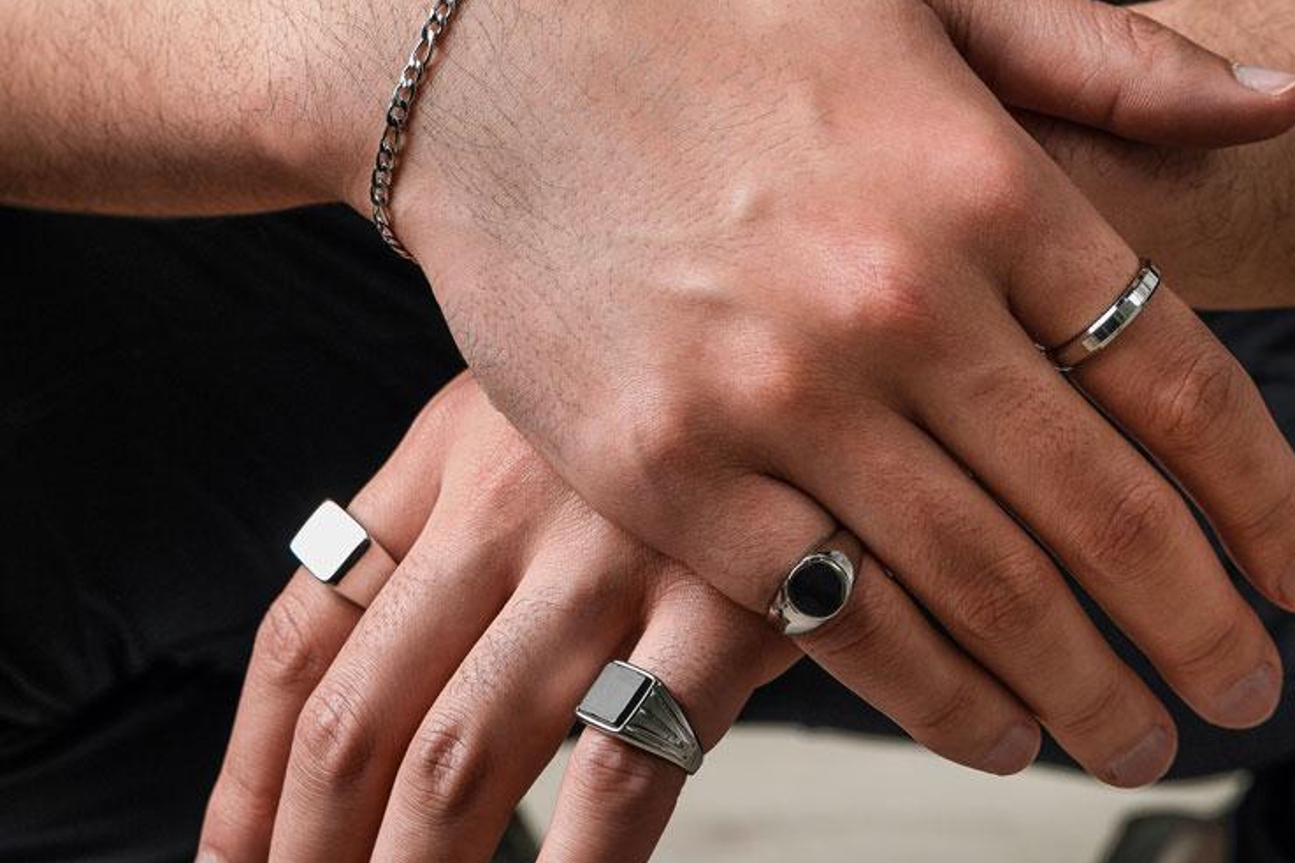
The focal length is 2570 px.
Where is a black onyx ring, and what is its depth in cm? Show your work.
Location: (817, 586)
Edge pixels: (782, 631), (854, 538)
Size in the image = √((854 - 782)² + (631 - 538)²) = 118 px
True size ≈ 1.9 cm
Depth = focal length × true size / size in the image = 2570 × 1.9 / 118 = 41.4 cm
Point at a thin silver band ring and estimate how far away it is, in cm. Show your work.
Location: (1106, 322)
Edge pixels: (1056, 366), (1160, 273)
Size in the image = √((1160 - 1056)² + (366 - 273)²) = 140 px
True size ≈ 2.2 cm
Depth = focal length × true size / size in the image = 2570 × 2.2 / 140 = 40.4 cm
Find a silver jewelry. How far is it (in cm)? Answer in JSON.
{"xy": [433, 37], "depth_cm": 41.6}
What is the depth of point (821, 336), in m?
0.40
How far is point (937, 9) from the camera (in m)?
0.43
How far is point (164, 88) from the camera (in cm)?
44.0
